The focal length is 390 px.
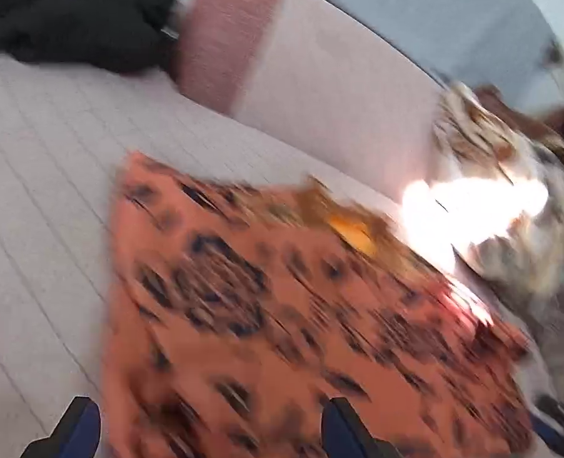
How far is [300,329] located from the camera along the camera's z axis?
0.242 metres

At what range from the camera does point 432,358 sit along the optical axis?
32.0 cm

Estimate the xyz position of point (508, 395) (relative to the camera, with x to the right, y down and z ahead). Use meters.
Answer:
(0.281, 0.176, 0.369)

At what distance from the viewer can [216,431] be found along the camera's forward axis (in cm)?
15.4

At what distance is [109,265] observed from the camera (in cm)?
21.2

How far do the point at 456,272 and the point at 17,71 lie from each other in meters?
0.659

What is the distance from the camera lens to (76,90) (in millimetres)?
324

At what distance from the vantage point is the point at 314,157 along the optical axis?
0.586 meters

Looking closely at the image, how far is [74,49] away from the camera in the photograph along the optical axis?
32.3 centimetres

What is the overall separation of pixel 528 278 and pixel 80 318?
67.7 centimetres

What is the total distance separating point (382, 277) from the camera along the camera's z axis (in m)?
0.366

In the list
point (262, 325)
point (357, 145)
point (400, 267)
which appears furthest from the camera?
point (357, 145)

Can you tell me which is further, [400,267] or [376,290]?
[400,267]

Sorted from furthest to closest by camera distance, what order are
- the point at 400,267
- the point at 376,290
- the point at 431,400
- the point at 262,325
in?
the point at 400,267 > the point at 376,290 > the point at 431,400 > the point at 262,325

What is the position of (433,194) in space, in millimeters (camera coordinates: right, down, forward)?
(272, -69, 654)

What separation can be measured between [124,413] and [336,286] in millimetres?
197

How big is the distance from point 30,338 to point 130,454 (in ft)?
0.252

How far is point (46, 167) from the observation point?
23.7cm

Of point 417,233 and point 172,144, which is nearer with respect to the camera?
point 172,144

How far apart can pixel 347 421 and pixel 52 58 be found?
16.00 inches

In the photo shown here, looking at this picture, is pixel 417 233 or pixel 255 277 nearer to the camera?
pixel 255 277

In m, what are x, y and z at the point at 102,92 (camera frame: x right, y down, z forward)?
(-0.174, -0.149, 0.348)

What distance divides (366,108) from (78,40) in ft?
1.354
